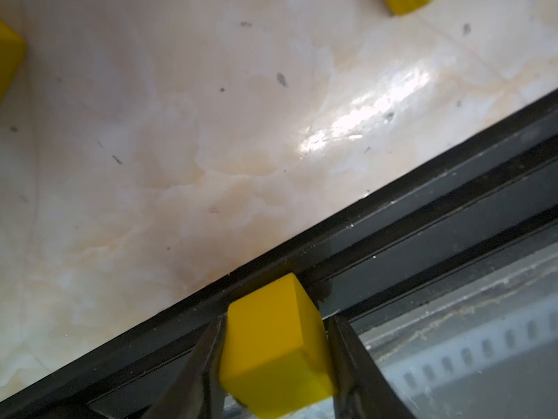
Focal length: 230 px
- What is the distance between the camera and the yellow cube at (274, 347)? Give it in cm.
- 7.6 centimetres
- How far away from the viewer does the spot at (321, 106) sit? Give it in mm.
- 70 millimetres
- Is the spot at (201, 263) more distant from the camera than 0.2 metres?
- No
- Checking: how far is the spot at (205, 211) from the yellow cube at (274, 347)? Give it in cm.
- 4.8 centimetres
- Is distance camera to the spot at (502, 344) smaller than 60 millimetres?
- No
